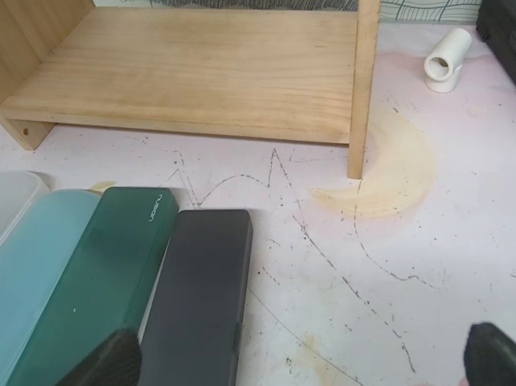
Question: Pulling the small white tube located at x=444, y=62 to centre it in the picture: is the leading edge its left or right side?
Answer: left

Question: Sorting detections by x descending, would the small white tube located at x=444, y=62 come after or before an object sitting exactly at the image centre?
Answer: before

